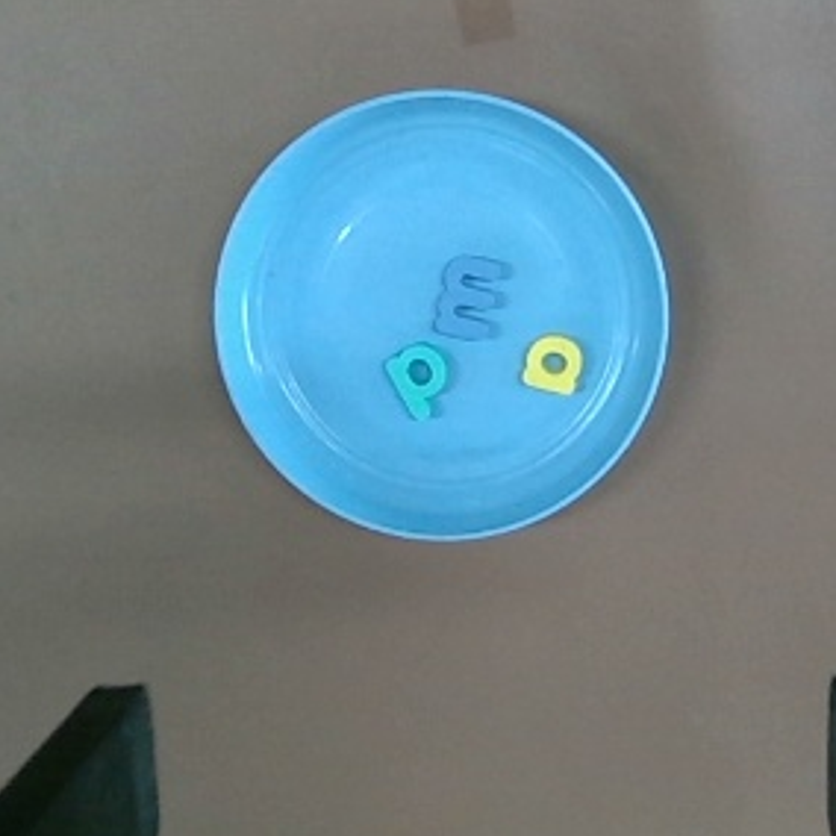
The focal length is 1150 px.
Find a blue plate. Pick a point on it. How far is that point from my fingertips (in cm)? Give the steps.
Where the fingertips would meet: at (497, 703), depth ≈ 16.4 cm
Blue plate: at (445, 301), depth ≈ 51.4 cm
Forward = object depth - fingertip depth = 51.4 - 16.4 = 35.0 cm
Right of the fingertips ≈ -4.5 cm
Down from the fingertips ≈ -4.9 cm
Straight-line distance = sqrt(forward^2 + right^2 + down^2) = sqrt(35.0^2 + (-4.5)^2 + (-4.9)^2) = 35.6 cm
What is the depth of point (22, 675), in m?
0.54
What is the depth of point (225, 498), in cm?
53.1
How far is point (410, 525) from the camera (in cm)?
51.0
